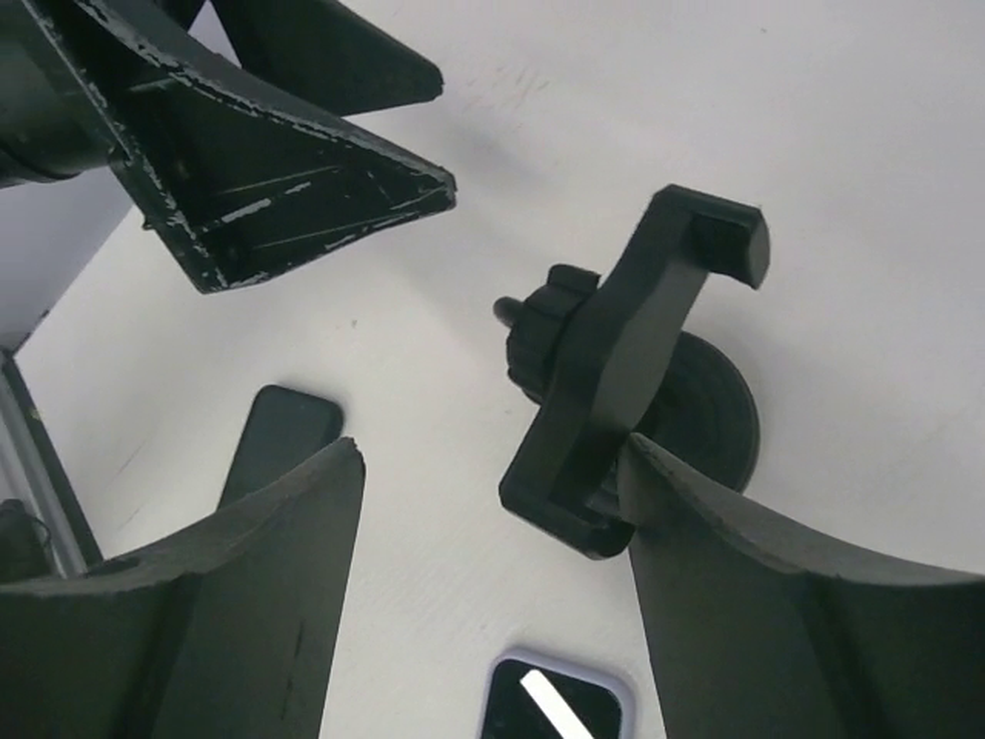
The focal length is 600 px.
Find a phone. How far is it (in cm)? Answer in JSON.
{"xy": [542, 696], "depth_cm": 30.0}
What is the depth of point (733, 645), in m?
0.078
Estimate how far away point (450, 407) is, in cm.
37.2
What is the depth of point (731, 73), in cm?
35.2
